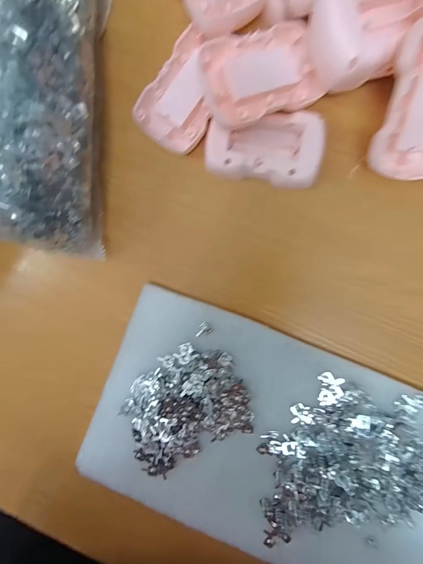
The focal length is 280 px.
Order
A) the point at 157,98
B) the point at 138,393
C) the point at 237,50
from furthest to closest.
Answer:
the point at 138,393
the point at 157,98
the point at 237,50

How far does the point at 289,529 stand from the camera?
9.12 inches

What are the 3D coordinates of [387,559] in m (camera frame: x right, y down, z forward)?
(0.142, 0.225, 0.230)

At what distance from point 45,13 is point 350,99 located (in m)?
0.215

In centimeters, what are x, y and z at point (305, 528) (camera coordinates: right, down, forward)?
(7.7, 20.0, 23.1)

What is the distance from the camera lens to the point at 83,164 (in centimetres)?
21.2

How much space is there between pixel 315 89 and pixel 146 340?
229 millimetres

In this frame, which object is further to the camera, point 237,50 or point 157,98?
point 157,98

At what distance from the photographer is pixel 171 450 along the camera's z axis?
240 millimetres

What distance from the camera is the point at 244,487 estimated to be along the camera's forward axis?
239mm

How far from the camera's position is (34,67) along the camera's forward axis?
0.581ft

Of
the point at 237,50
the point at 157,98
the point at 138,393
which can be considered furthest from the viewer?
the point at 138,393

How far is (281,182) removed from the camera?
0.213 m

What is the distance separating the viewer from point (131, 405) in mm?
242

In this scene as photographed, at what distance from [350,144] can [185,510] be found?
0.330 metres

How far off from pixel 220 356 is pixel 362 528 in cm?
17.9

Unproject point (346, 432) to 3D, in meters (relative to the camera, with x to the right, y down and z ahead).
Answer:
(0.106, 0.118, 0.223)

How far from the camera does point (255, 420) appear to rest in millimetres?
232

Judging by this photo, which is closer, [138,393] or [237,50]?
[237,50]

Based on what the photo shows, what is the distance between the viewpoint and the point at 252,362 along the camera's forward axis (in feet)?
0.752

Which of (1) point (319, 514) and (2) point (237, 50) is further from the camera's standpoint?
(1) point (319, 514)

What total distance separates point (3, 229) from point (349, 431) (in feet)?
0.940

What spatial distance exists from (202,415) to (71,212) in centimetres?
18.8
